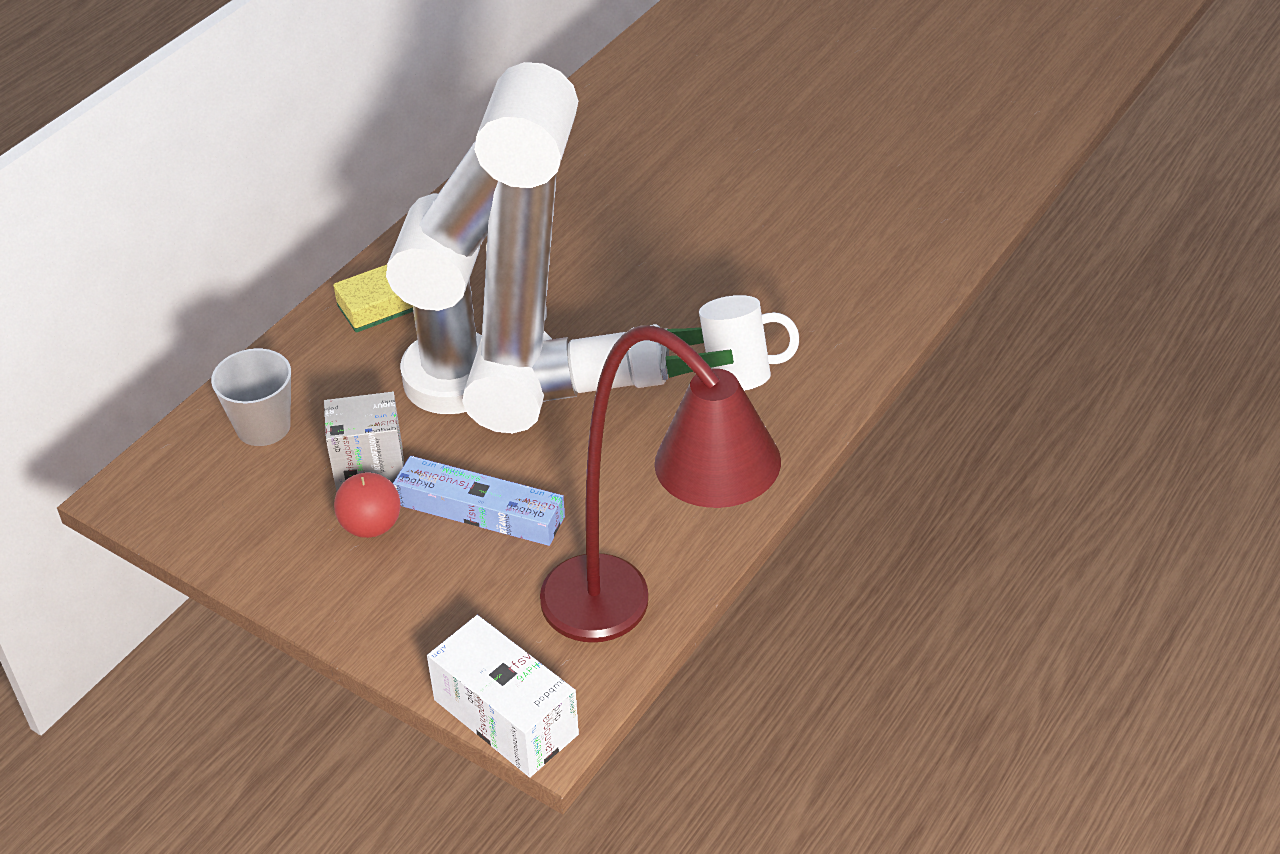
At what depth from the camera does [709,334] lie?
6.263 ft

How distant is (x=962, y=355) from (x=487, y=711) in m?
1.502

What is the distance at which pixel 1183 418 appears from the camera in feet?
9.292

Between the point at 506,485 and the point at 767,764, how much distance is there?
2.326ft

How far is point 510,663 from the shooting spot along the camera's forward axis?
167.6 centimetres

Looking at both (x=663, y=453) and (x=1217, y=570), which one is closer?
(x=663, y=453)

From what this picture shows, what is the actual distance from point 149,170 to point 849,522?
1.144 metres

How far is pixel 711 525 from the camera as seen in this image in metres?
1.890

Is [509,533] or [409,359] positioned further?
[409,359]

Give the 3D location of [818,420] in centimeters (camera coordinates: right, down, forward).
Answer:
(20.0, -0.7, 199.7)

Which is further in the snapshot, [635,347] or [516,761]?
[635,347]

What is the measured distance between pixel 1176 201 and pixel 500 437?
1719mm

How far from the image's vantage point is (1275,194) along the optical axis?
322.6 centimetres

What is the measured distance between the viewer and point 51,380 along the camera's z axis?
7.161ft

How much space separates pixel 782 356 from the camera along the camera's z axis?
76.48 inches

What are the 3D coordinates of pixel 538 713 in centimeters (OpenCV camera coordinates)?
(-9.3, 26.3, 163.5)

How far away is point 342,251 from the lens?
8.503ft
